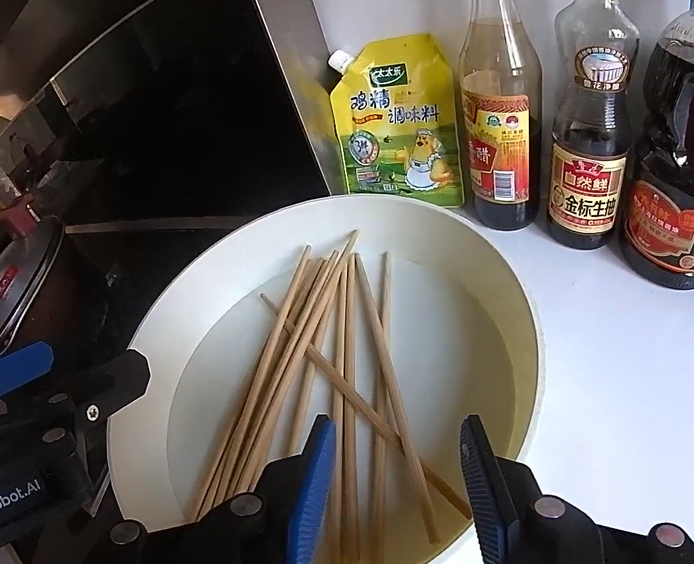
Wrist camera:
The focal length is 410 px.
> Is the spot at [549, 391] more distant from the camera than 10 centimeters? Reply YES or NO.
YES
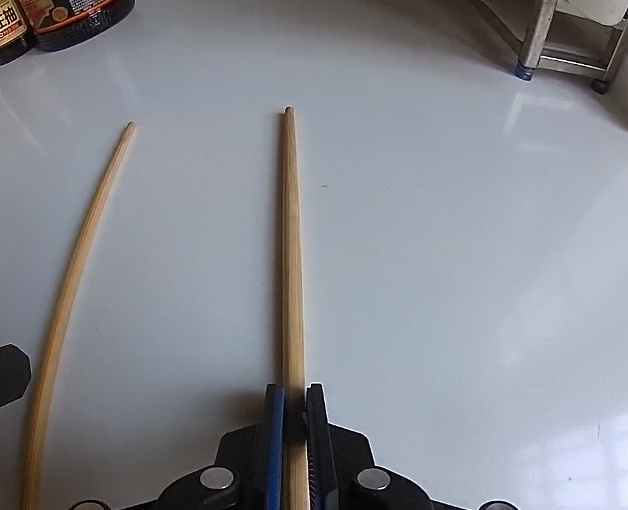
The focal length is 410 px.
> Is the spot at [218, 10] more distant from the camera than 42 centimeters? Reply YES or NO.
NO
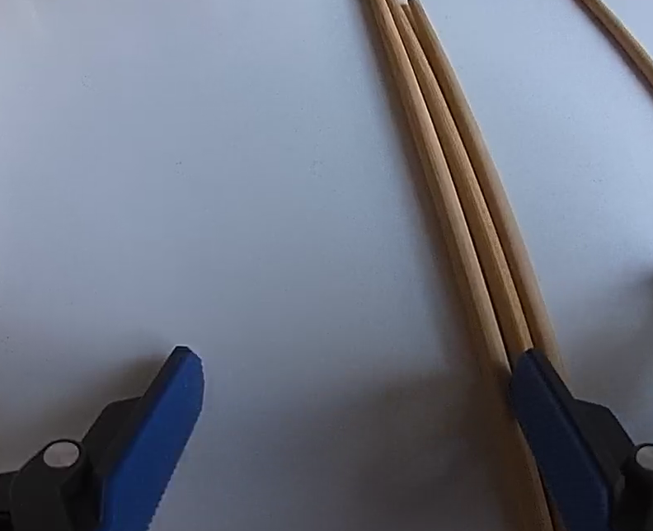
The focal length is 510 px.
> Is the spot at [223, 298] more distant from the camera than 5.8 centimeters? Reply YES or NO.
YES
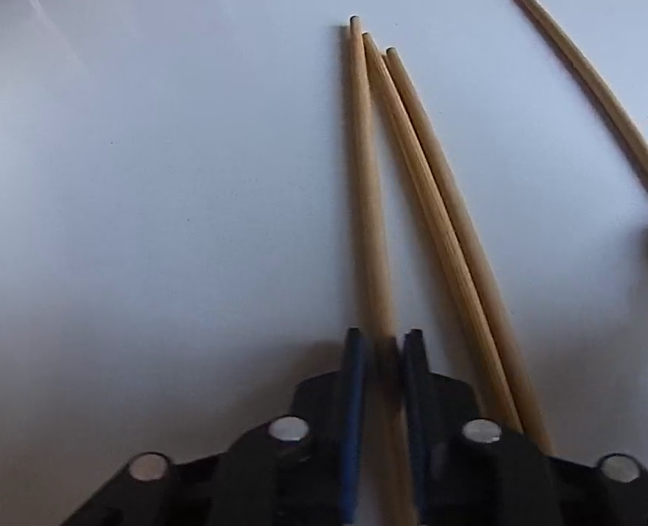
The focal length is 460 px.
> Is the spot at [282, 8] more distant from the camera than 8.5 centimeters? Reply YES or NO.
YES
